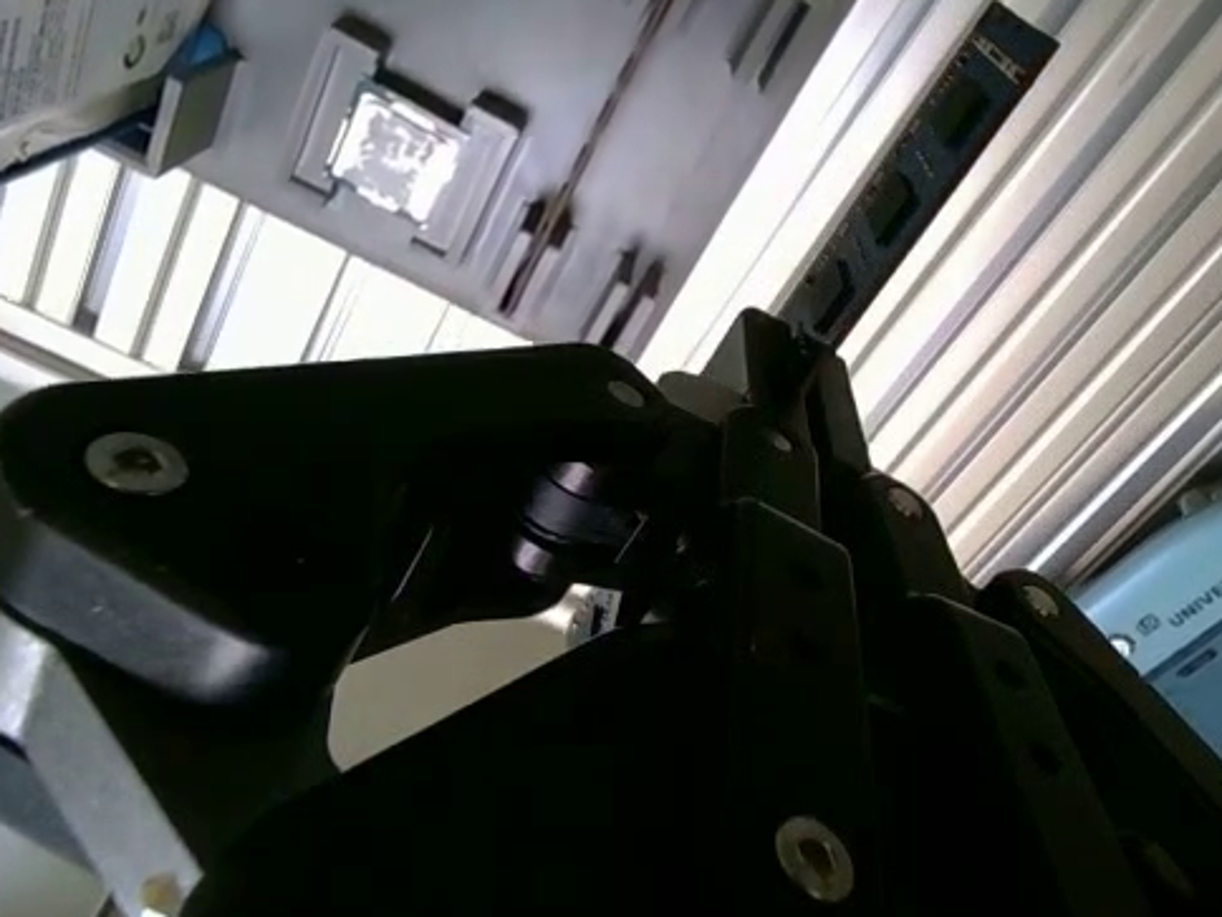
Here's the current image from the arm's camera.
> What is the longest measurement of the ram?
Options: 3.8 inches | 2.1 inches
2.1 inches
